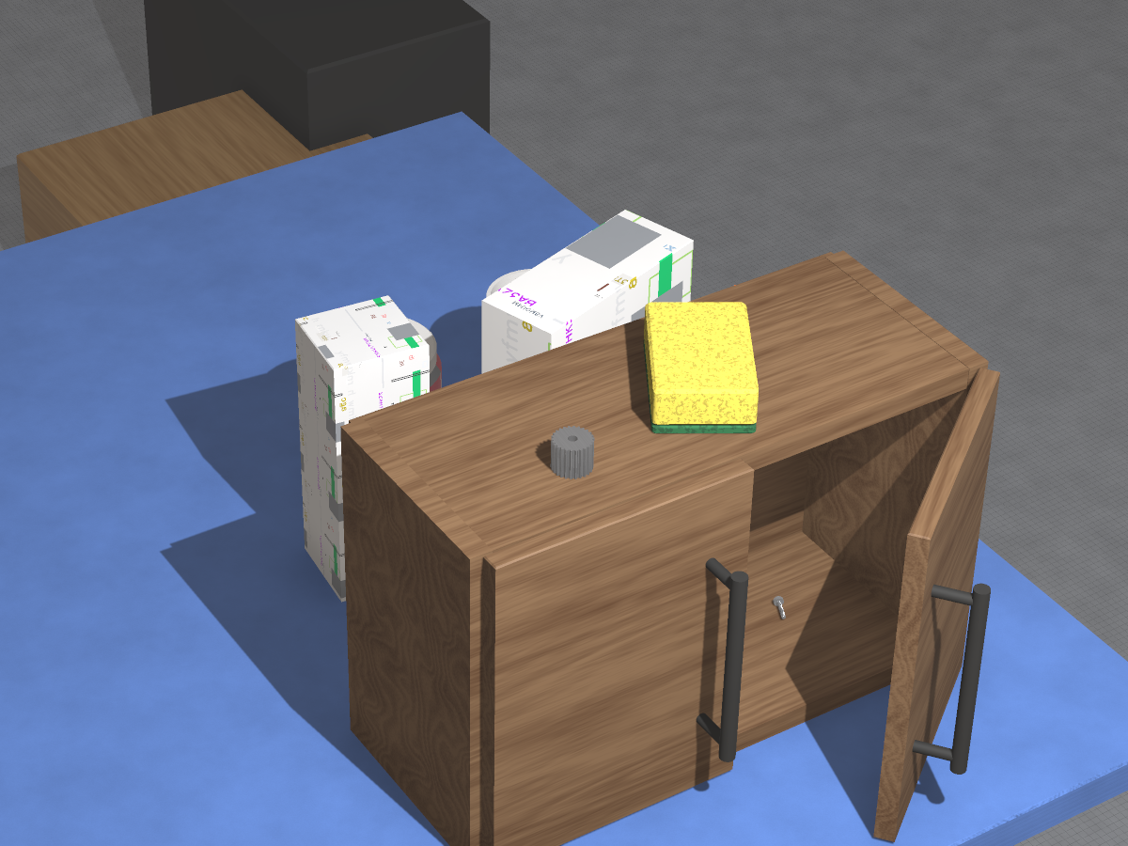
Input: Give me the range from the camera to the gear seen at (571, 452). I need it in meters.
Output: Its depth is about 1.76 metres.
Input: Give me the depth of the sponge seen at (700, 368). I need it in meters.
Output: It's roughly 1.81 metres from the lens.
Input: depth of point (488, 696)
I need it in meters.
Output: It's 1.76 metres away.
Input: How far away does point (866, 525) sit from the point where this was shot (meters)?
Output: Its depth is about 2.04 metres.
Input: Find the depth of point (766, 488). I need it in meters.
Output: Looks like 2.07 metres.
